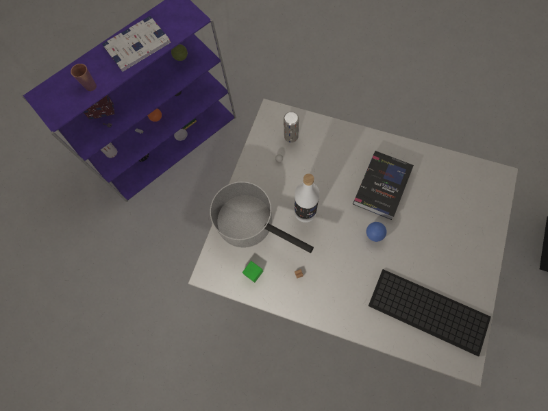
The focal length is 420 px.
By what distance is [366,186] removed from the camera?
1.445 meters

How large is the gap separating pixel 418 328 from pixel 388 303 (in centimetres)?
11.7

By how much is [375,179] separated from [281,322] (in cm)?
110.0

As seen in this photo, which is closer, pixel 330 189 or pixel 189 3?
pixel 330 189

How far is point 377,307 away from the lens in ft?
4.360

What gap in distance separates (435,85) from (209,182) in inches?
61.62

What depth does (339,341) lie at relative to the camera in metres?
2.182

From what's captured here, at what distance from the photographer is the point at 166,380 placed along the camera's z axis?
7.062ft

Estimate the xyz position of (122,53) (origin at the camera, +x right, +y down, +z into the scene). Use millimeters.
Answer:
(-655, -658, 1807)

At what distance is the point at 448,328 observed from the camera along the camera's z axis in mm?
1297

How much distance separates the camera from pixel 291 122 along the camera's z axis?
1427 mm

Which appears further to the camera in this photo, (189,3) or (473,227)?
(189,3)

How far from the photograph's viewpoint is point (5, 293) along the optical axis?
2.337 metres

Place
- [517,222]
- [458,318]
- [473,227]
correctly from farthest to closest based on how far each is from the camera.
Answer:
1. [517,222]
2. [473,227]
3. [458,318]

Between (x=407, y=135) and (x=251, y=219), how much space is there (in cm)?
150.7

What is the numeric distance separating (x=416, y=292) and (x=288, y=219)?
0.483 metres

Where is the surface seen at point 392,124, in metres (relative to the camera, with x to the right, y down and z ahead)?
(0.740, -0.505, 2.592)

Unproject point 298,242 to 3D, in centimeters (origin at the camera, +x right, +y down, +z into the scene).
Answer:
(7.5, 11.3, 128.5)

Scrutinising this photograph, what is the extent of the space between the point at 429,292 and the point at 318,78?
5.879 ft

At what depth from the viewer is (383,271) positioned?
1.366m

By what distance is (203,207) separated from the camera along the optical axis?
245.9 cm

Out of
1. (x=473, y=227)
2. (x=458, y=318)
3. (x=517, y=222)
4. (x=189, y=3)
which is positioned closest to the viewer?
(x=458, y=318)

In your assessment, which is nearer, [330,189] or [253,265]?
[253,265]
